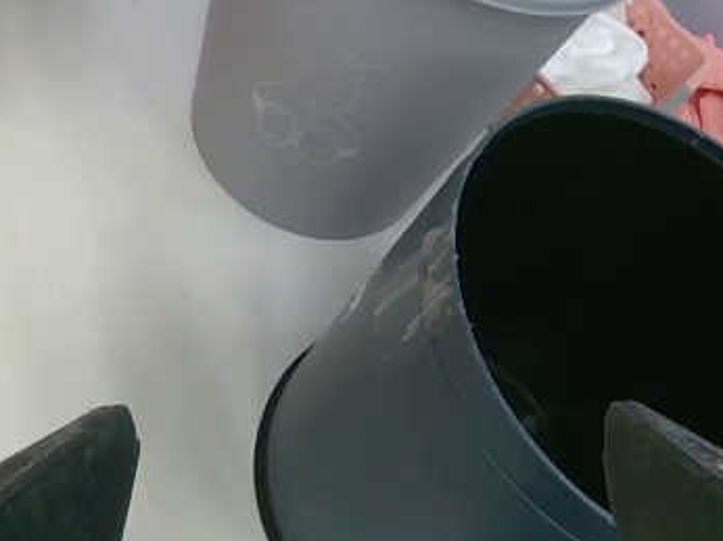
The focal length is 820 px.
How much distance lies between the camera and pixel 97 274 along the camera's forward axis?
1.749 ft

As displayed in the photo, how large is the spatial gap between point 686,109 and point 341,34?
0.51 meters

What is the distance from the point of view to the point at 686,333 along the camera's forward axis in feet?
1.51

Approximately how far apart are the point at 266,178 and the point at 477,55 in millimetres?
188

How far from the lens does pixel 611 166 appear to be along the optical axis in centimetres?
41.6

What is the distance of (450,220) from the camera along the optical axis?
306mm

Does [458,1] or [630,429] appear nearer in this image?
[630,429]

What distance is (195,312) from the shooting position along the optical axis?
54.4cm

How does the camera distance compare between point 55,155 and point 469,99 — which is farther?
point 55,155

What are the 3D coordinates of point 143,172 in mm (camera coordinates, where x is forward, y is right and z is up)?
(583, -154, 69)

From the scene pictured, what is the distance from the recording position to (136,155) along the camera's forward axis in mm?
588

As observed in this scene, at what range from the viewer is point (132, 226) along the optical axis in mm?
559

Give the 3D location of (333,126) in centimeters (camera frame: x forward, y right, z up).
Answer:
(49.4, -1.7, 8.6)

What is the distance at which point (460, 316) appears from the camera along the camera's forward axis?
0.29m

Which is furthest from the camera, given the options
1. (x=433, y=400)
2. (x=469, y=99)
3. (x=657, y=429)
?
(x=469, y=99)

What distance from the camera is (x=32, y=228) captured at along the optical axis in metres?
0.53

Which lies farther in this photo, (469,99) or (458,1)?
(469,99)

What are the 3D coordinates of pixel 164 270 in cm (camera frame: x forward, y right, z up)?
(55.1, -13.2, -0.1)

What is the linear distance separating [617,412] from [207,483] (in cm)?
39.3

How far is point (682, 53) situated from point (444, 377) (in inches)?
23.90

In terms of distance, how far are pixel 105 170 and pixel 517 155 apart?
0.31 metres

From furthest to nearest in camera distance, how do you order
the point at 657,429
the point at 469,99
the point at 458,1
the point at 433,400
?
the point at 469,99, the point at 458,1, the point at 433,400, the point at 657,429

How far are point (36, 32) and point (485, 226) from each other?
0.38 m
